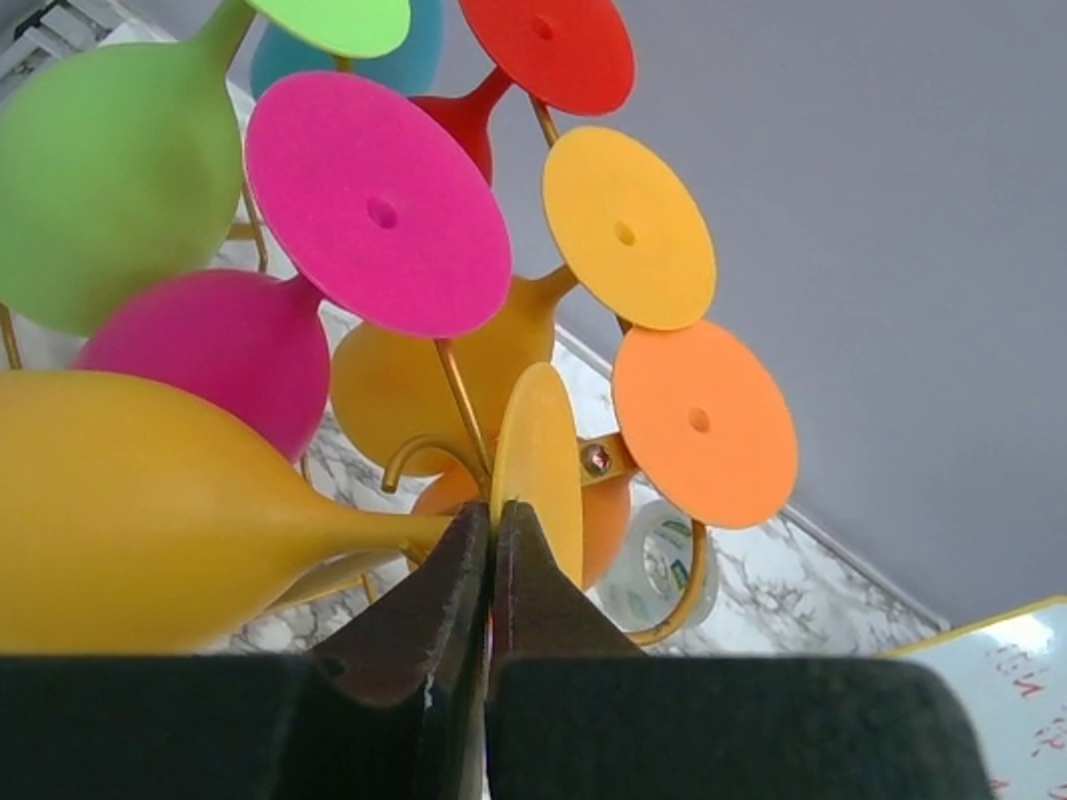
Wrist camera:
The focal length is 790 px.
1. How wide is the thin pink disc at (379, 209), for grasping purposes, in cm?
About 7.7 cm, judging by the image.
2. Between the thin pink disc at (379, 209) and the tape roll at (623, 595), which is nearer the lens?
The thin pink disc sits closer.
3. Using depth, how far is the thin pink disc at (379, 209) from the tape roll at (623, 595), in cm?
Best guess: 48.9 cm.
